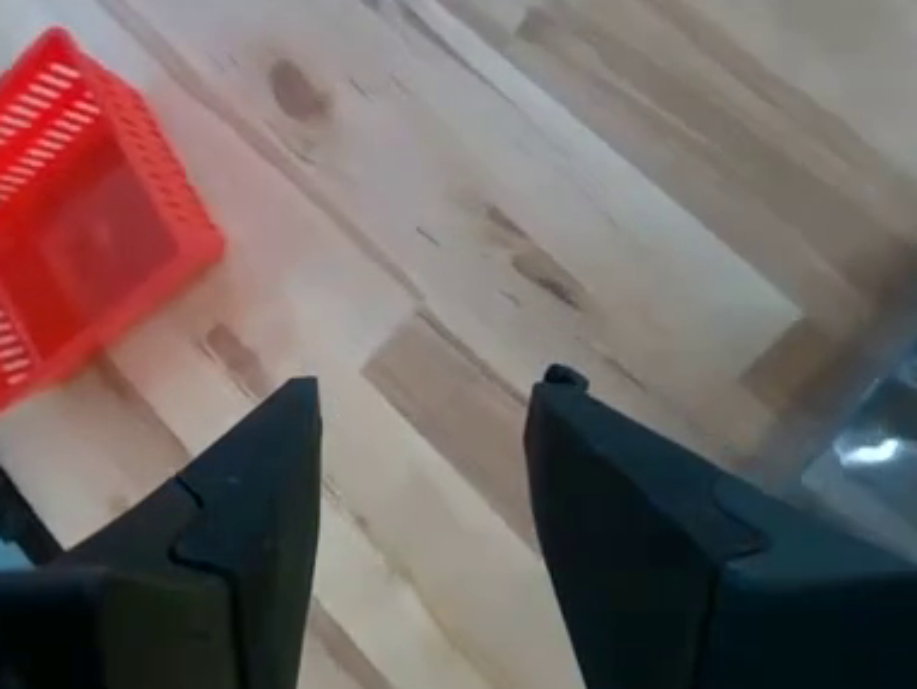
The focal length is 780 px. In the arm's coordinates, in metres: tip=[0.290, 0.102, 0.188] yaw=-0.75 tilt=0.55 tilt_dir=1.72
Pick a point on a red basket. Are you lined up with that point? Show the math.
Red basket: at (37, 234)
Going straight down, the gripper lands at: (619, 313)
Error right in the image ≈ -0.271 m
Error up in the image ≈ 0.032 m
Image right, in the arm's axes = (cos(yaw), sin(yaw)) = (cos(-0.75), sin(-0.75)) = (0.732, -0.682)
Image up, in the arm's axes = (-sin(yaw), cos(yaw)) = (0.682, 0.732)
Move = error right × image right + error up × image up = -0.271 × (0.732, -0.682) + 0.032 × (0.682, 0.732) = (-0.177, 0.208) m
New position = tip + move = (0.290, 0.102) + (-0.177, 0.208) = (0.113, 0.310) m
Length of the move = √((-0.177)² + 0.208²) = 0.273 m
Lined up (within 0.02 m)? 0.273 ≥ 0.02, so no
